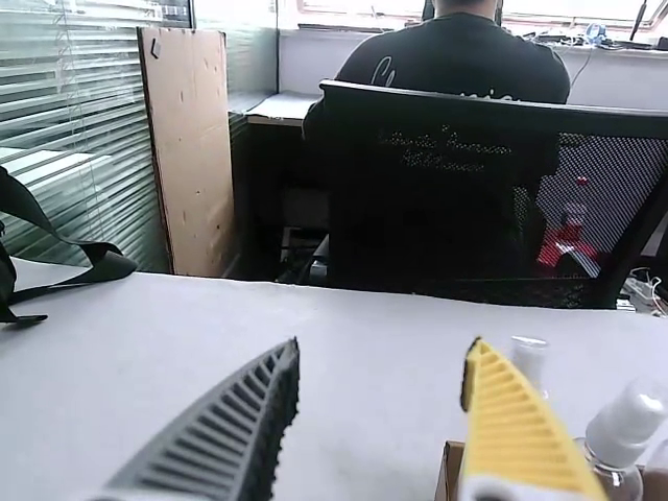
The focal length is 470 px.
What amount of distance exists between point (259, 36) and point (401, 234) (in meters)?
1.383

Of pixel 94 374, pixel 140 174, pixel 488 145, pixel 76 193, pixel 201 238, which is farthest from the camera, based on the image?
pixel 201 238

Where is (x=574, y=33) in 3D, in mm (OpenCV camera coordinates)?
(1031, -936, 2029)

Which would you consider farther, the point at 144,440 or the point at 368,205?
the point at 368,205

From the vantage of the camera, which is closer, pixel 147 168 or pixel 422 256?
pixel 422 256

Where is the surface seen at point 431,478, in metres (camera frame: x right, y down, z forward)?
(0.066, 0.155, 0.322)

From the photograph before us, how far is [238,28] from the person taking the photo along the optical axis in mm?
1523

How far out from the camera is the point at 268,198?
75.74 inches

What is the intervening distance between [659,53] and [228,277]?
186.5cm

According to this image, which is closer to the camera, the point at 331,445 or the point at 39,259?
the point at 331,445

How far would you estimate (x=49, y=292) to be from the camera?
19.80 inches

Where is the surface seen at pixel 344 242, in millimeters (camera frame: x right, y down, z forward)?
(15, -13, 712)

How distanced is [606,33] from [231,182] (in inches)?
68.19

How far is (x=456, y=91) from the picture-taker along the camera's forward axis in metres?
0.847

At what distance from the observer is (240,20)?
60.59 inches

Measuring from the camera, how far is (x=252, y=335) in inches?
17.87

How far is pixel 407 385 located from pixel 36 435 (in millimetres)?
285

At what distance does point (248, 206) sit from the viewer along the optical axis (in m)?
1.726

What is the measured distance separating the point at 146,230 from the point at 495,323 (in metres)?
0.803

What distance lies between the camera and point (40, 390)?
1.240ft

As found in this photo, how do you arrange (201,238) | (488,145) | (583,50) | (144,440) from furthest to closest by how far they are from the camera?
(583,50)
(201,238)
(488,145)
(144,440)

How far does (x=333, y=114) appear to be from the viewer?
1.878 ft

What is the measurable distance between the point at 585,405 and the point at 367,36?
181.7cm
